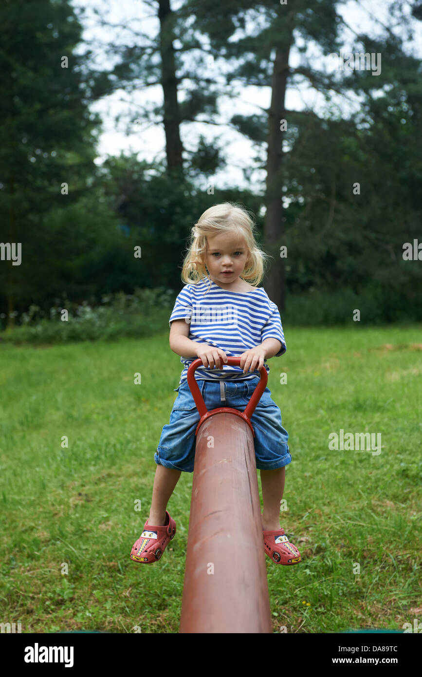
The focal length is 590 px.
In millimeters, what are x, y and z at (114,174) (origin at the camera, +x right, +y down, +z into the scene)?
(-3155, -5351, 19250)

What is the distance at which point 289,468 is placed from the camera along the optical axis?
407cm

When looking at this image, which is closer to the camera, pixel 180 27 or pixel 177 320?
pixel 177 320

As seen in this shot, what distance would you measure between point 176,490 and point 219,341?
71.5 inches

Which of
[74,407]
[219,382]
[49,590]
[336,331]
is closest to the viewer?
[219,382]

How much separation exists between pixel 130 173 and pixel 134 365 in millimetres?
12190

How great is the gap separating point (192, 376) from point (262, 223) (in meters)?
16.4

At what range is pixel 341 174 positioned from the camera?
13820 mm

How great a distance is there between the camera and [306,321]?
582 inches

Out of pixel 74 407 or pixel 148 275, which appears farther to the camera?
pixel 148 275

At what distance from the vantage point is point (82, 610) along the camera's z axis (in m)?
2.74

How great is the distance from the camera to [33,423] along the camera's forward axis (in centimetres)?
585

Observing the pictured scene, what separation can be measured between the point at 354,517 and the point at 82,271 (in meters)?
16.9

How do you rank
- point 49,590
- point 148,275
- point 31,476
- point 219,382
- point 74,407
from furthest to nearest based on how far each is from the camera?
point 148,275
point 74,407
point 31,476
point 49,590
point 219,382

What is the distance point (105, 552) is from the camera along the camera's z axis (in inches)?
125

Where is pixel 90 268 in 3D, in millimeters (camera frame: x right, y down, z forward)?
(-3948, -2300, 19328)

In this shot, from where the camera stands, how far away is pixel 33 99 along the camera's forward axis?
1487 cm

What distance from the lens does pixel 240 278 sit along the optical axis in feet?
8.48

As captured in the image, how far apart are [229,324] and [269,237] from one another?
40.6 ft

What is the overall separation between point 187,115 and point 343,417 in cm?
1490

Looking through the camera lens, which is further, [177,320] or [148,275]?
[148,275]

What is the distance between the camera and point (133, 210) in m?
19.5

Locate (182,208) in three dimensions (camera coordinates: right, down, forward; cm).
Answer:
(-88, -398, 1814)
